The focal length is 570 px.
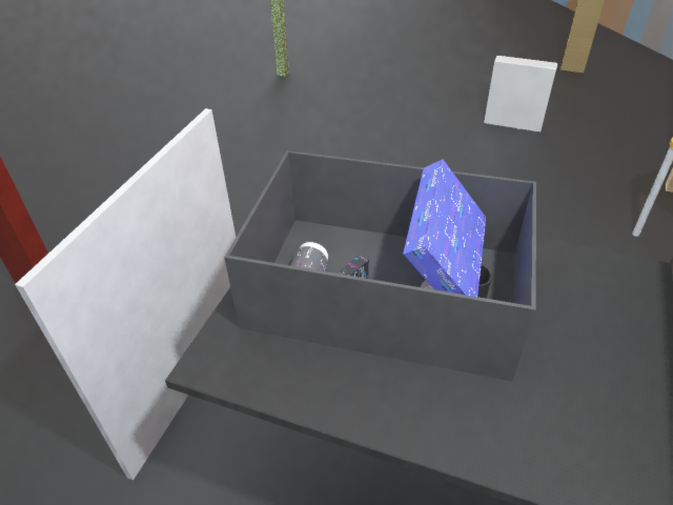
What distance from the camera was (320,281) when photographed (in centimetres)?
111.3

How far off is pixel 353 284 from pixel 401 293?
0.302 feet

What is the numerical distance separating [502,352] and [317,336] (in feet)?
1.263

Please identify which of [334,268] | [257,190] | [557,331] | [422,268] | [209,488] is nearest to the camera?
[422,268]

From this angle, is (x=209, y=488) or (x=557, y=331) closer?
(x=557, y=331)

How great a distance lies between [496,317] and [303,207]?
652mm

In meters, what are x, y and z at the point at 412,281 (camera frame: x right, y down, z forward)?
(0.185, 0.070, 1.379)

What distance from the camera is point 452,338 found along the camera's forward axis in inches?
44.29

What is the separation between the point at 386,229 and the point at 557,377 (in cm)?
55.9

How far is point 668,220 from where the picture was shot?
97.84 inches

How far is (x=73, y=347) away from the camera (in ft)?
4.256

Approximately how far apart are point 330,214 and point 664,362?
840 mm

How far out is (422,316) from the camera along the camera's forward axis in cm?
110.5

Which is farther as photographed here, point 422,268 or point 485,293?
point 485,293

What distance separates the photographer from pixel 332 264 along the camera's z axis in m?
1.428

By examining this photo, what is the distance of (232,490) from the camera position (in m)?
1.644

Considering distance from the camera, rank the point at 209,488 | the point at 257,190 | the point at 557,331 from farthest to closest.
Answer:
the point at 257,190
the point at 209,488
the point at 557,331

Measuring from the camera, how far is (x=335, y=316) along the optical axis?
117.1 centimetres

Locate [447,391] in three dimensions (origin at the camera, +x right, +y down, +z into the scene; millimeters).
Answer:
(224, 282, 1152)

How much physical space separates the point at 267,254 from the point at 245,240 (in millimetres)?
164

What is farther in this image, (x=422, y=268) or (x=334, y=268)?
(x=334, y=268)

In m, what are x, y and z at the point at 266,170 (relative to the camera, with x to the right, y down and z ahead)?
(-0.348, -0.406, 2.833)

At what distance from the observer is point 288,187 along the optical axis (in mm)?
1458
